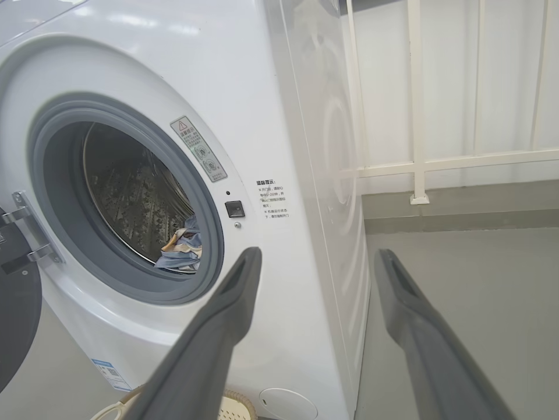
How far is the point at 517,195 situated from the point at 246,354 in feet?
3.494

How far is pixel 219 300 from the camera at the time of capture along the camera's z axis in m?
0.081

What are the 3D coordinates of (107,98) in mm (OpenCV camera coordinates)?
(-197, -128, 343)

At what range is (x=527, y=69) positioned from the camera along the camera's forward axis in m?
0.802

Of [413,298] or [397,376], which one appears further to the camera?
[397,376]

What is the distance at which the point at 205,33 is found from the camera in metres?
0.258

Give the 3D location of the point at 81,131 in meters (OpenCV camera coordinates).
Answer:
(-0.296, -0.118, 0.451)

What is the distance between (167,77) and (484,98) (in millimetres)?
1018

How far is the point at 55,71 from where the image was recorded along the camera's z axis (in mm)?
347

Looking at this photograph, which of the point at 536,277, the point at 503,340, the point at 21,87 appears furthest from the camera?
the point at 536,277

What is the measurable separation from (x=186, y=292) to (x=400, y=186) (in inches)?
36.52

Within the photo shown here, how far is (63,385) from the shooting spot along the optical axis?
75.8 centimetres

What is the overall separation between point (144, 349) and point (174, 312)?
119mm

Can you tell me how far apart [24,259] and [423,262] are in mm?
920

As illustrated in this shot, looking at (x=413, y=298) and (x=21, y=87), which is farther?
(x=21, y=87)

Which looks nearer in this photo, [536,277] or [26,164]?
[26,164]

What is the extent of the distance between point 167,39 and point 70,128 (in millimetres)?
229

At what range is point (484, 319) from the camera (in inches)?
23.33

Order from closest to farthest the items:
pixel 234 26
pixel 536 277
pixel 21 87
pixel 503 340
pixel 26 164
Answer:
pixel 234 26 < pixel 21 87 < pixel 26 164 < pixel 503 340 < pixel 536 277

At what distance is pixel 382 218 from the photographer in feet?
3.355

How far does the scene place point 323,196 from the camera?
1.192 feet

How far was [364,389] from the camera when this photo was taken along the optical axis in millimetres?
532

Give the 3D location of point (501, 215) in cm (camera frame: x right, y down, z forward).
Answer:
(74.3, 1.9, 87.9)
